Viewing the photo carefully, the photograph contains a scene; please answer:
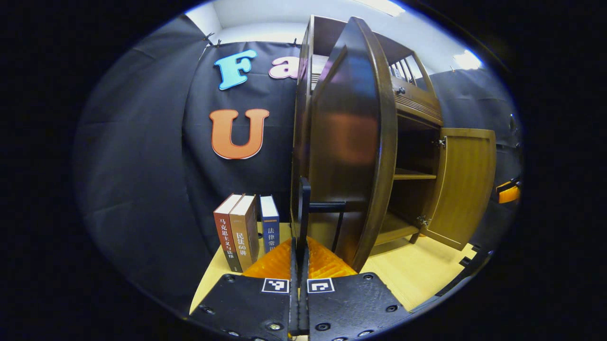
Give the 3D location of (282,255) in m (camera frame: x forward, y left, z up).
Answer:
(0.098, 0.015, -0.070)

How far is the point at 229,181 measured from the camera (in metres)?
0.742

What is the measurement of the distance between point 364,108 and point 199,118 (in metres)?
0.862

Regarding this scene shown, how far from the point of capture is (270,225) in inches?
13.20

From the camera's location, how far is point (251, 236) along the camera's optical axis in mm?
389

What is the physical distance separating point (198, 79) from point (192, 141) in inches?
17.77

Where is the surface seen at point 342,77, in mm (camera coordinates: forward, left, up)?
(142, -48, 128)

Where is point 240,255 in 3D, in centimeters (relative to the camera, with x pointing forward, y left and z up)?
(34.6, 17.6, -26.8)

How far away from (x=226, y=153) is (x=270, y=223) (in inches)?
21.93

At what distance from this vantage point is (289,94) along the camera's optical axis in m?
0.739

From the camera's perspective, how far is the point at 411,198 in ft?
1.917

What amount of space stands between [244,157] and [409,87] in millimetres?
814

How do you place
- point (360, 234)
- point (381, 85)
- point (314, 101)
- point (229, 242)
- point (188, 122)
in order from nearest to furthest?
1. point (381, 85)
2. point (360, 234)
3. point (314, 101)
4. point (229, 242)
5. point (188, 122)

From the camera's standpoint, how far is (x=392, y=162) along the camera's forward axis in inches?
3.60

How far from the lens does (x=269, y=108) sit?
2.402ft

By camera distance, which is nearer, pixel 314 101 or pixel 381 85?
pixel 381 85

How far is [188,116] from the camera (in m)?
0.615

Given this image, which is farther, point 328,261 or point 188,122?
point 188,122

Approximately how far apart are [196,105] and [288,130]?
57.2 centimetres

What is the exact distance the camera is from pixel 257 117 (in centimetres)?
72.7

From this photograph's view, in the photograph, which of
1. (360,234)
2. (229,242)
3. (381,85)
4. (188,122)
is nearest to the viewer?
(381,85)

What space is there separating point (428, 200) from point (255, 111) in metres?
0.967

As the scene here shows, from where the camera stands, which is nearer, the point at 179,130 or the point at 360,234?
the point at 360,234
